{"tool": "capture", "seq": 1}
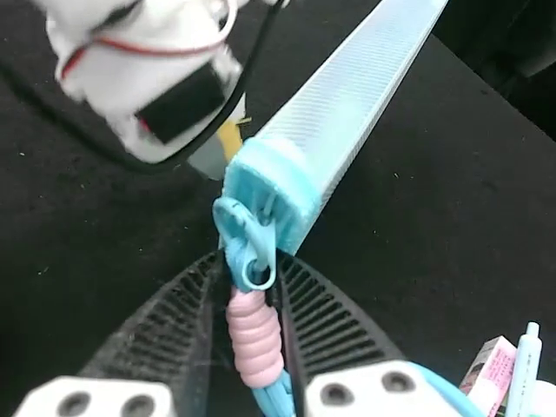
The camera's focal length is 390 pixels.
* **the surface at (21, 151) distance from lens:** 226 mm.
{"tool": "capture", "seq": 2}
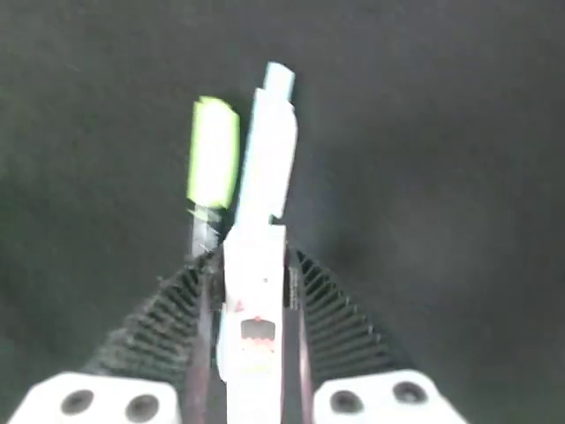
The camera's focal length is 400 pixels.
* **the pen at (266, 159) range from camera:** 159 mm.
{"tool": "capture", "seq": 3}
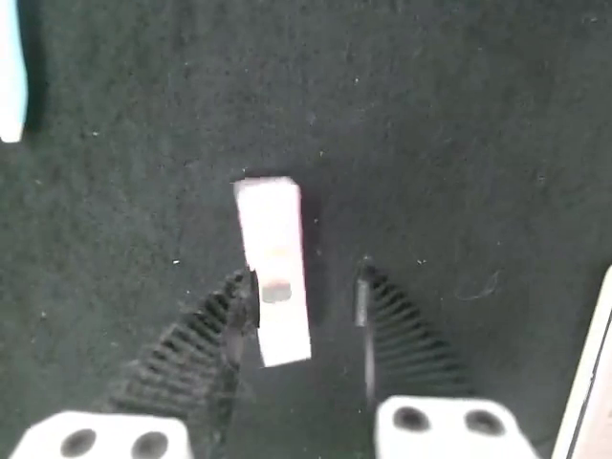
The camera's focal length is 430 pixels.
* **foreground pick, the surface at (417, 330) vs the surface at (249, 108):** The surface at (417, 330).
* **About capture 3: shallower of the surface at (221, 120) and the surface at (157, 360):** The surface at (157, 360).
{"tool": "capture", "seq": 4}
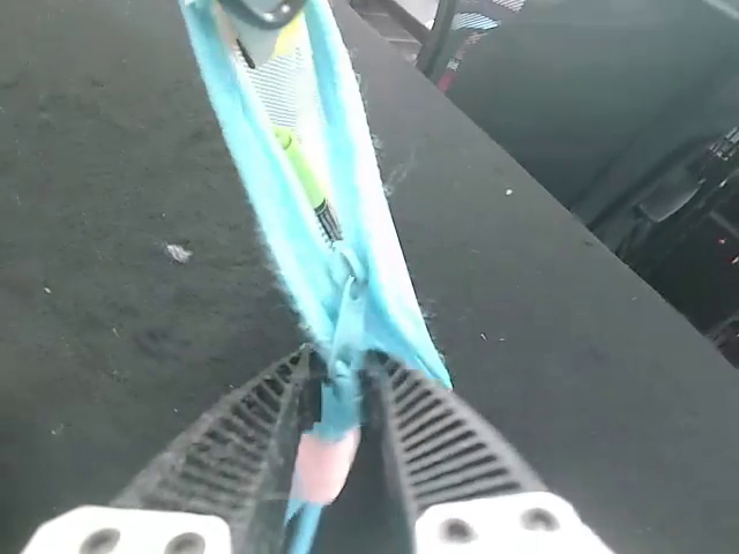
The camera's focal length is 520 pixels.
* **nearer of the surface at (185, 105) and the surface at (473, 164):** The surface at (185, 105).
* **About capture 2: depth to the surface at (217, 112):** 152 mm.
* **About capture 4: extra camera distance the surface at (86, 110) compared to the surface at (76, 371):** 102 mm.
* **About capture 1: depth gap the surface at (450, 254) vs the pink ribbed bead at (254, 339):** 156 mm.
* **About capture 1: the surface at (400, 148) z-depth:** 329 mm.
